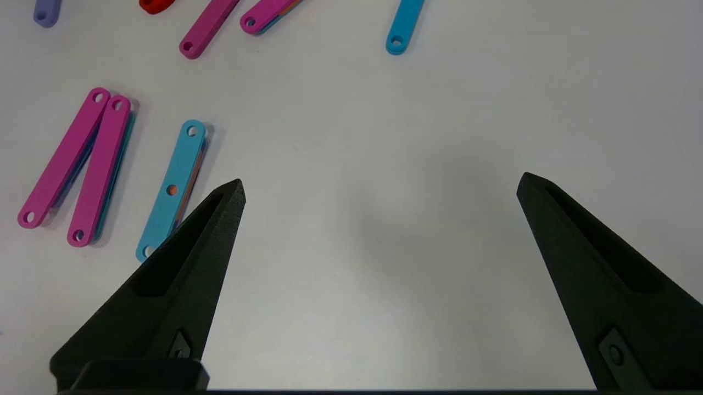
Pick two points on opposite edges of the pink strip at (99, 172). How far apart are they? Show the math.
Physical span ≈ 12.8 cm
Opposite edges: (77, 246), (122, 96)
Span in the image = √((122 − 77)² + (246 − 96)²) = 157 px
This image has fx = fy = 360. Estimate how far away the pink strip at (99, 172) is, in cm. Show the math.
Depth = focal length × physical span / span in the image = 360 × 12.8 / 157 = 29.4 cm
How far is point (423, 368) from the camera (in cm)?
24.6
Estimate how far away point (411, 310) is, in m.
0.255
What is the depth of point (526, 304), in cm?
24.9
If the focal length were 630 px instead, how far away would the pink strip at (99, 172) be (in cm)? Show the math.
Depth = focal length × physical span / span in the image = 630 × 12.8 / 157 = 51.4 cm
